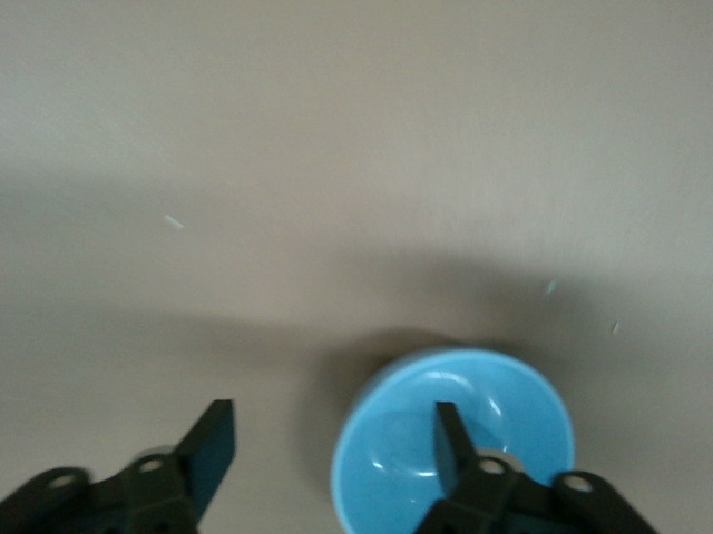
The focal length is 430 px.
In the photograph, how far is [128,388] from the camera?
24.5 cm

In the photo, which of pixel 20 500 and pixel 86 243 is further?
pixel 86 243

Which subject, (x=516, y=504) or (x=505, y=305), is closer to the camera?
(x=516, y=504)

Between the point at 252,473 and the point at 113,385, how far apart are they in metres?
0.097

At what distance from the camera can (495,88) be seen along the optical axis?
0.794ft

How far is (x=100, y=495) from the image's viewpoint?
0.108 metres

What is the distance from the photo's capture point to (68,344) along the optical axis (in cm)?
23.7

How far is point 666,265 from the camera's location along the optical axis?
275 mm

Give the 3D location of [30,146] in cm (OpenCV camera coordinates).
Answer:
(-16.7, -6.4, 21.8)

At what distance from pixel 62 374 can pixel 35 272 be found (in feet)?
0.193

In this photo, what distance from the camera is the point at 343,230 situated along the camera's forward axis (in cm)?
24.5

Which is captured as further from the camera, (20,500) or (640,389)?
(640,389)

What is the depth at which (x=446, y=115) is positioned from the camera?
0.791 feet

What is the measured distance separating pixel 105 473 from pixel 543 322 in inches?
11.00

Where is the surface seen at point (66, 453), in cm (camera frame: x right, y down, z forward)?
(-17.0, 10.5, 24.7)

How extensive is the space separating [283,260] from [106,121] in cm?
11.5

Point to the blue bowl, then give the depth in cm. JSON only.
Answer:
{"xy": [507, 405], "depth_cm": 24.1}

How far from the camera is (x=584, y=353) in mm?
279
